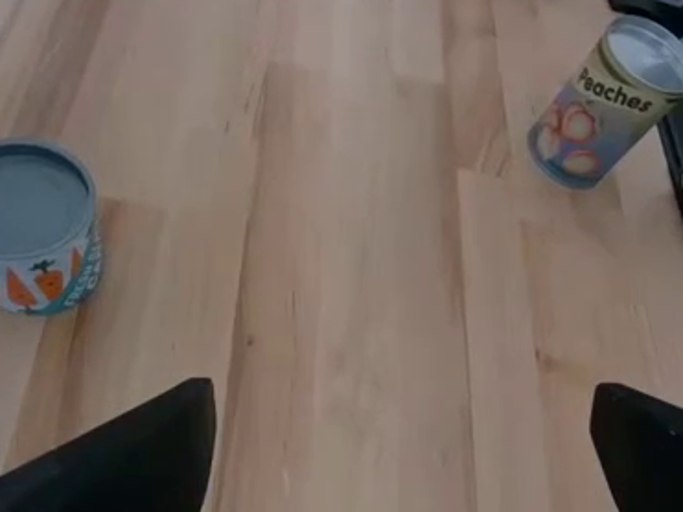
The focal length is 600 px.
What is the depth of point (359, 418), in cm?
32.2
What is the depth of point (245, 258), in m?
0.344
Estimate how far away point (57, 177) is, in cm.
27.5
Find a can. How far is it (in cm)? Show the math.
Location: (13, 196)
Endpoints: (7, 140), (26, 312)
Apparent size = sqrt((26 - 7)**2 + (312 - 140)**2) = 173 px
True size ~ 8.0 cm
Distance from the camera = focal length * true size / apparent size = 600 * 8.0 / 173 = 27.7 cm
